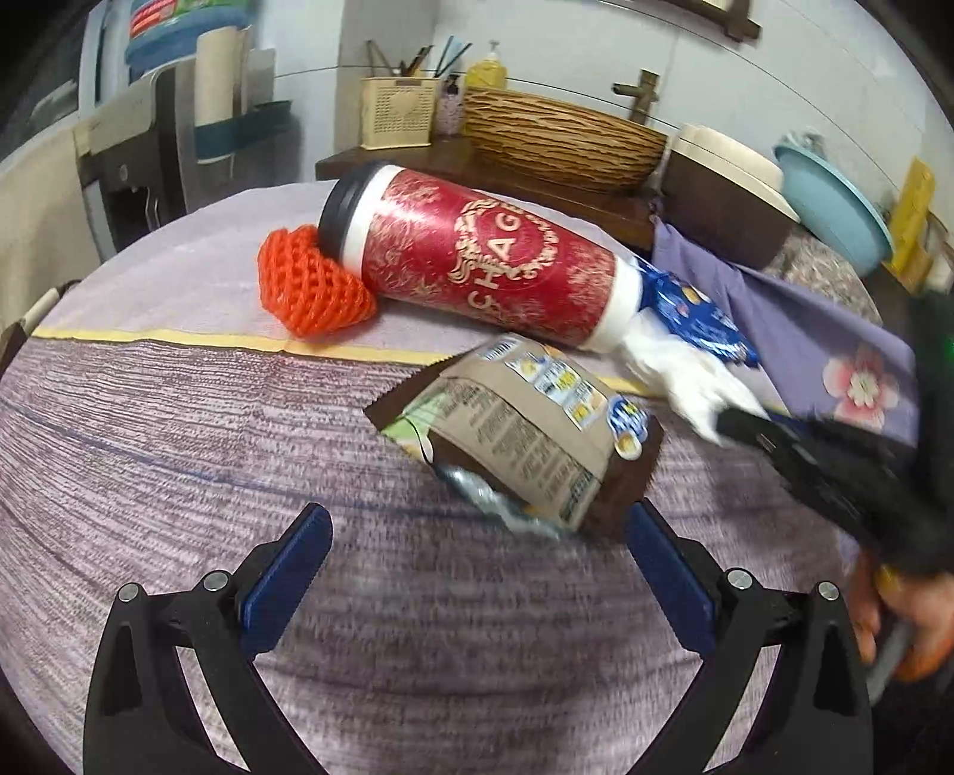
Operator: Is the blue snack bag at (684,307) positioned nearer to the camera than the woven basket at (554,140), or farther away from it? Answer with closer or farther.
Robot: closer
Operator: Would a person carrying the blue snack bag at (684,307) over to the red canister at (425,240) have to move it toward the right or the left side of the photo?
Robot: left
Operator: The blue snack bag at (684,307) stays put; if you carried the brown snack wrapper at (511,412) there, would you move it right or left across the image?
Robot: right
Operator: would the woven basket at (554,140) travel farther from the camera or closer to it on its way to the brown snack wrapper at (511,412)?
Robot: closer
